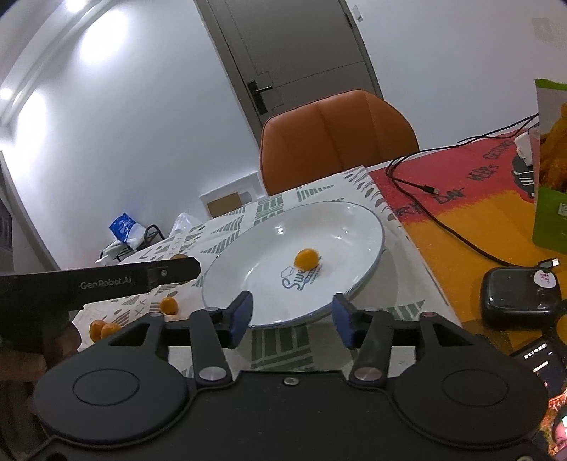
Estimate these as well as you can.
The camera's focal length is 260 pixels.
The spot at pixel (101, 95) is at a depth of 1.39 meters.
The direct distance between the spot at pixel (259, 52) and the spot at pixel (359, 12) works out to 0.67 meters.
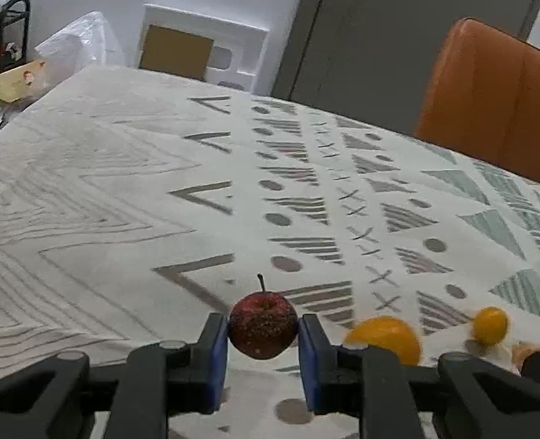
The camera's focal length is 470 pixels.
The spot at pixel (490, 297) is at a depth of 0.31 meters.
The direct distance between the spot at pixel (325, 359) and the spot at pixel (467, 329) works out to 0.20 meters.
